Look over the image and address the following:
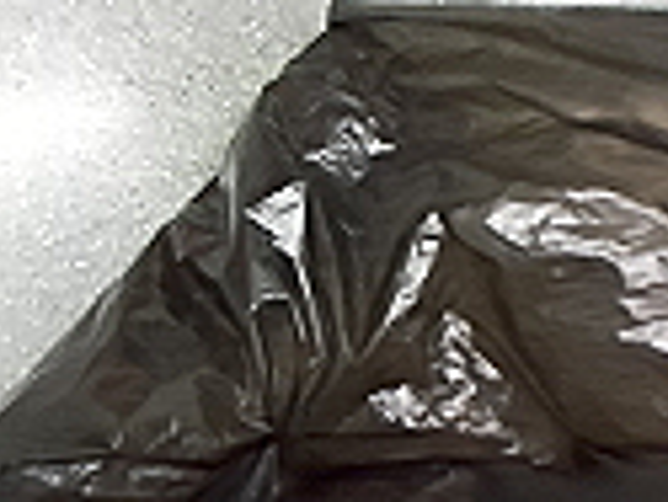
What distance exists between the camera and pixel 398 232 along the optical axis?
134 millimetres

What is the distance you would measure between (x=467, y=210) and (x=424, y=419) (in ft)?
0.19

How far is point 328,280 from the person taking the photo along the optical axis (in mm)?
132

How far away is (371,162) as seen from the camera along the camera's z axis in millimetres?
147

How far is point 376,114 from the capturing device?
15.4 cm

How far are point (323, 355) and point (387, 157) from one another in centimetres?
6.3

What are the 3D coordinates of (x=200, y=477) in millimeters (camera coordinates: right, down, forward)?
(-31, 54, 115)

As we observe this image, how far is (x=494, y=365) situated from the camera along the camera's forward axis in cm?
12.9

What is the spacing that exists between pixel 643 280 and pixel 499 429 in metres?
0.05

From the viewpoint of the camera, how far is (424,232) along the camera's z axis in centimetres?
13.2

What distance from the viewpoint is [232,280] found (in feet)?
0.45

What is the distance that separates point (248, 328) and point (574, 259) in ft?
0.29

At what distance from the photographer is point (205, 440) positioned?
11.7cm

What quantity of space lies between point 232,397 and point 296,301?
0.03 metres

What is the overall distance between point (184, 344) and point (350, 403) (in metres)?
0.05

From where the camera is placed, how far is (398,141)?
150 mm

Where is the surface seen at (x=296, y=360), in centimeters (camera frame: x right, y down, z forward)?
(-1.0, 2.8, 12.6)

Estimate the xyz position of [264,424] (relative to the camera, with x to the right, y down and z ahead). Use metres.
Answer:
(-0.017, 0.043, 0.119)
